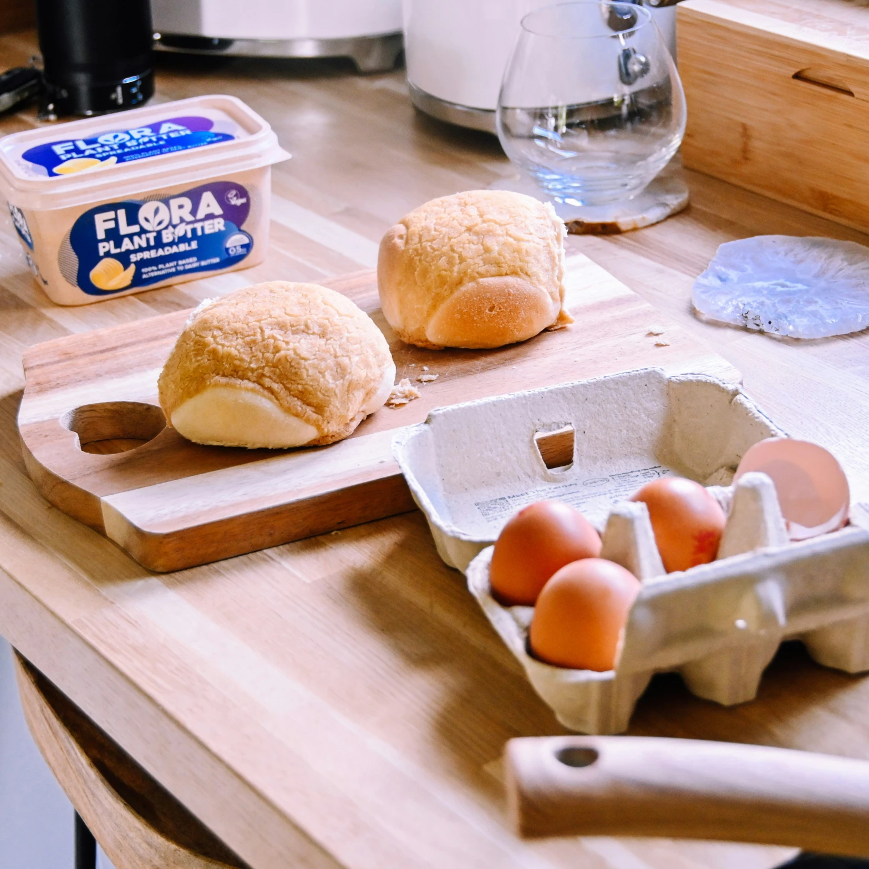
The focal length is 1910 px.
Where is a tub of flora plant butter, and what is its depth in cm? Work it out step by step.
Pixel: (138, 197)
Edges: (14, 218), (287, 158)
Apparent span = sqrt((287 - 14)^2 + (218 - 158)^2) = 280 px
Real span: about 15.4 cm
Depth = focal length * real span / apparent span = 1910 * 15.4 / 280 = 105.0 cm
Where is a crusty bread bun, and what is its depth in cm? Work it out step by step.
Pixel: (274, 369)
Edges: (157, 385), (389, 353)
Apparent span = sqrt((389 - 157)^2 + (385 - 353)^2) = 234 px
Real span: about 10.8 cm
Depth = focal length * real span / apparent span = 1910 * 10.8 / 234 = 88.2 cm
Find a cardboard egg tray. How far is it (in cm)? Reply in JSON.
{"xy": [680, 603], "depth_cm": 71.6}
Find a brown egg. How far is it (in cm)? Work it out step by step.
Pixel: (583, 615)
Edges: (550, 663), (616, 564)
Apparent span = sqrt((616 - 550)^2 + (663 - 564)^2) = 119 px
Real span: about 4.5 cm
Depth = focal length * real span / apparent span = 1910 * 4.5 / 119 = 72.2 cm
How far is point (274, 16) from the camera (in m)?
1.361
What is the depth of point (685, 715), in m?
0.751
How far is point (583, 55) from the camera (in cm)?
108.1
